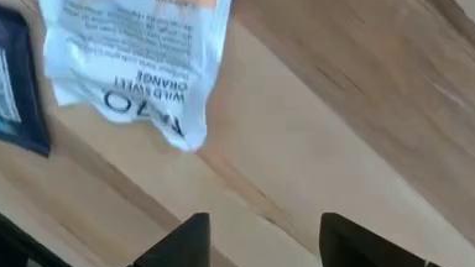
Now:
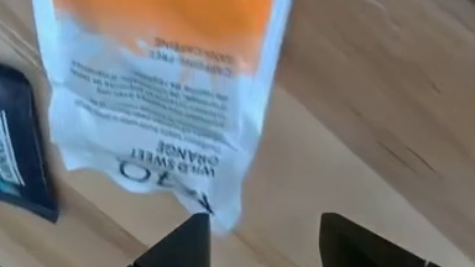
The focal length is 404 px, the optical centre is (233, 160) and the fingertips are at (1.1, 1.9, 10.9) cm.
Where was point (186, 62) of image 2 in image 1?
out of view
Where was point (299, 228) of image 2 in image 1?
[257, 151]
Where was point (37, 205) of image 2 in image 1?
[31, 142]
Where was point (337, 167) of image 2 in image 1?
[283, 90]
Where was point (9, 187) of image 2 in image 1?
[6, 124]
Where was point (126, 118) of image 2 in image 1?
[110, 51]
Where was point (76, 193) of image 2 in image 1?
[65, 128]
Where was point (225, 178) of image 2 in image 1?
[193, 102]
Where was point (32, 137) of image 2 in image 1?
[28, 76]
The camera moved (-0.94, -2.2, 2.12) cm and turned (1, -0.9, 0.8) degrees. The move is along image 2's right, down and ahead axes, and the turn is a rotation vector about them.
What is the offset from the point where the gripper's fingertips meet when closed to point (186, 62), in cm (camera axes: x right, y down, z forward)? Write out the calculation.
In image 1: out of view, so can't triangulate
Depth by eye ~ 10.5 cm
Right of the camera = (x - centre x) * depth / focal length = (186 - 233) * 10.5 / 404 = -1.2 cm
Down from the camera = (y - centre y) * depth / focal length = (62 - 160) * 10.5 / 404 = -2.5 cm
Offset = (right, down, depth) - fingertips = (-1.2, -2.5, 10.5) - (1.1, 1.9, 10.9) = (-2.3, -4.4, -0.4) cm
Between the fingers? no
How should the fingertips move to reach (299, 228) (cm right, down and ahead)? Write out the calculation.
In image 1: (257, 151)
Lens distortion: small
With the camera's turn undone = (257, 151) rotated by (-1, 0.9, -0.8) degrees = (263, 158)
Disparity in y = 158 - 228 = -70 px
Pixels from centre = 158 - 160 = -2 px
Depth = (focal length * move down - pixels from centre * move ahead) / disparity = (404 * (-2.2) - (-2) * 2.12) / (-70) = (-888.8 - (-4.24)) / (-70) = -884.56 / (-70) = 12.6 cm
Right of the camera = (x - centre x) * depth / focal length = (299 - 233) * 12.6 / 404 = 2.1 cm
Down from the camera = (y - centre y) * depth / focal length = (228 - 160) * 12.6 / 404 = 2.1 cm
Offset = (right, down, depth) - fingertips = (2.1, 2.1, 12.6) - (1.1, 1.9, 10.9) = (1.0, 0.2, 1.7) cm
Between the fingers? maybe
